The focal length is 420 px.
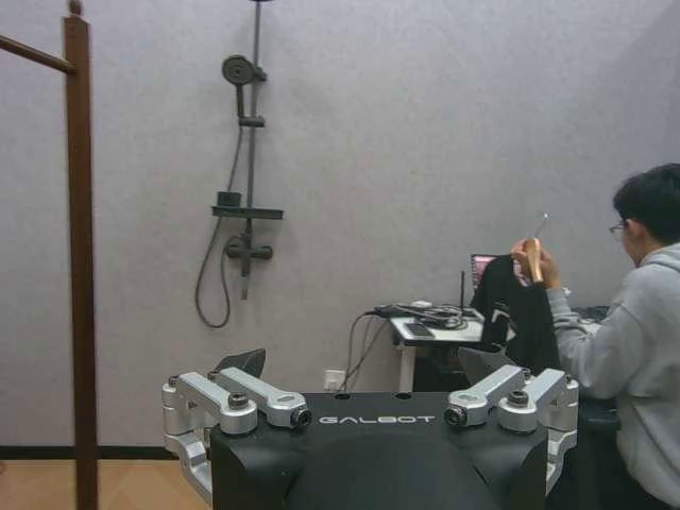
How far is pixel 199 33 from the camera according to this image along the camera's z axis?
1587mm

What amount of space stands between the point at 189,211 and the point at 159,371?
0.67 meters

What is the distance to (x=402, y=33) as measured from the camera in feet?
5.40

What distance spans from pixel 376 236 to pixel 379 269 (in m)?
0.14

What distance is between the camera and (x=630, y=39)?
1.71m

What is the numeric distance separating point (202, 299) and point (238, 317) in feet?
0.53

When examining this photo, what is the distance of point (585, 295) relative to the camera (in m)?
1.83

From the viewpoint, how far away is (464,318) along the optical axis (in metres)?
1.55

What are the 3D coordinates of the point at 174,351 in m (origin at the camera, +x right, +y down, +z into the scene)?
(-0.685, 0.371, 1.718)

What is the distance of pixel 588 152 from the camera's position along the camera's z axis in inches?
69.08

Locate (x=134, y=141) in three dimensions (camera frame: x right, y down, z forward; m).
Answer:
(-0.801, -0.462, 1.611)

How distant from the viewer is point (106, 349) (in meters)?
1.69

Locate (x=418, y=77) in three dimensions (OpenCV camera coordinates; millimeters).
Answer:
(307, -738, 1670)

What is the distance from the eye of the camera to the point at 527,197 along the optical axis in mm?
1760

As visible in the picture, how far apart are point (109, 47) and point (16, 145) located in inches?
20.19

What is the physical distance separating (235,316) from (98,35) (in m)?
1.19

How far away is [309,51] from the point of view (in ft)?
5.34

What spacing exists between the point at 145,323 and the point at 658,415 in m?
1.68
